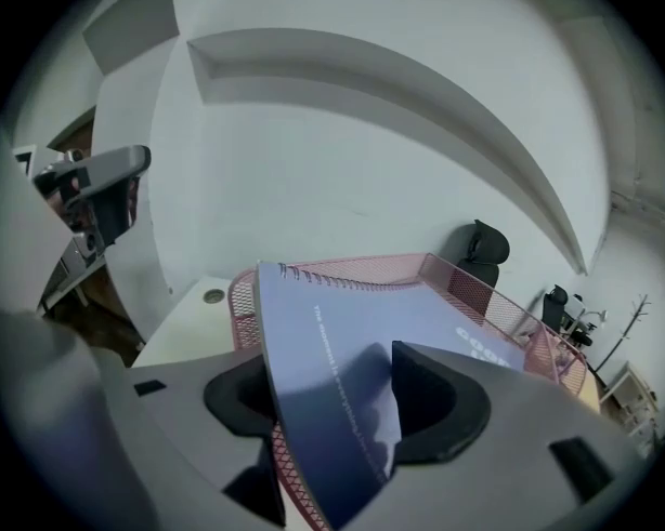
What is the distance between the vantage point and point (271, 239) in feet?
1.823

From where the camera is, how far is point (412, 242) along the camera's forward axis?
23.73 inches

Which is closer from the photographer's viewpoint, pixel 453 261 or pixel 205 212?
pixel 205 212

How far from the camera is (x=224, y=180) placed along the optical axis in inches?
17.57

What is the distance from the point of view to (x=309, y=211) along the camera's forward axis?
1.715 ft

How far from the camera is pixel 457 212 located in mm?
556

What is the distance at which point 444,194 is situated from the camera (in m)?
0.520

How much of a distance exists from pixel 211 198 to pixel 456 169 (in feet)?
2.950

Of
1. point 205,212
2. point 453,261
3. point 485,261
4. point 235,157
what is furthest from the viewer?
point 453,261

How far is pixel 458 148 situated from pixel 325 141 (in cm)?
50.1

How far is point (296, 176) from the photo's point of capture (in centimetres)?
46.9

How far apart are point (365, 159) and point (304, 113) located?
23.7cm

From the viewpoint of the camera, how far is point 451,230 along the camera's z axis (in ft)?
1.938

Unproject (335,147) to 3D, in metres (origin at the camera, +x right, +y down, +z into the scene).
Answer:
(0.006, -0.362, 0.436)

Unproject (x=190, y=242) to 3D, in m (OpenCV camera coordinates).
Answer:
(-0.557, -0.087, 0.524)

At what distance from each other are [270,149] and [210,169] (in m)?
0.215

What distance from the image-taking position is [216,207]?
483 mm

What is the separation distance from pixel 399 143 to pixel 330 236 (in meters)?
0.395

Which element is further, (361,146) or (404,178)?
(404,178)

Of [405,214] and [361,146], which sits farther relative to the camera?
[405,214]

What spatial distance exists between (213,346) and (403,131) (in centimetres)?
83.0

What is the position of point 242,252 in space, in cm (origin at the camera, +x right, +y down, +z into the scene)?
(-33.7, -4.8, 56.7)

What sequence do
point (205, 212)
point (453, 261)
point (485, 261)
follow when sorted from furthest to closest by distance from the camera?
1. point (453, 261)
2. point (485, 261)
3. point (205, 212)
